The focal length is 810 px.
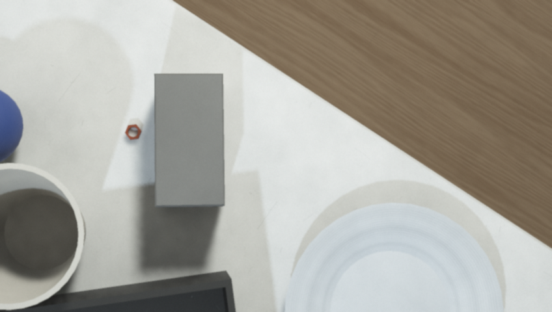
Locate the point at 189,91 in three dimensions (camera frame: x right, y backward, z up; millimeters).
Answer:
(-53, -497, 39)

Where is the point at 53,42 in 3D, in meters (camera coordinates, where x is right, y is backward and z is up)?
(-0.149, -0.545, 0.076)

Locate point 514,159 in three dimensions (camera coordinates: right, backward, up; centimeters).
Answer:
(37.6, -128.3, -0.6)

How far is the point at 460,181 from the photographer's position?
127.1cm

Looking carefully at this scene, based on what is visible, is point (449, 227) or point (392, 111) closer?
point (449, 227)

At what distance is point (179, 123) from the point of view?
495 mm

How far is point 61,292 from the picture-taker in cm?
53.3

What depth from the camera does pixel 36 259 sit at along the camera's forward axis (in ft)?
1.737

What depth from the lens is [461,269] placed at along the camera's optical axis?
550 mm

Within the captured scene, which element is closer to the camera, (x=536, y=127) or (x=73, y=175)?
(x=73, y=175)

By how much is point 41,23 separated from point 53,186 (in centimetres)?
13.7

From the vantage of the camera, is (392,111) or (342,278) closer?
(342,278)

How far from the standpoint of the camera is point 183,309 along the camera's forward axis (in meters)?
0.538

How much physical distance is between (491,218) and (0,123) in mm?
332

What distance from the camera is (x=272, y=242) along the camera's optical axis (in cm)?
55.0

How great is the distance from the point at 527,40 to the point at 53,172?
959mm

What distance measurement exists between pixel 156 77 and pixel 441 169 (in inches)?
33.25

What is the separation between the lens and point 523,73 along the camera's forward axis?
4.249 ft

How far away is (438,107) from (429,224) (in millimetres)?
755

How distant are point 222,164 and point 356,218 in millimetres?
103

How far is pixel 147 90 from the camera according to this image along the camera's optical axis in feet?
1.801
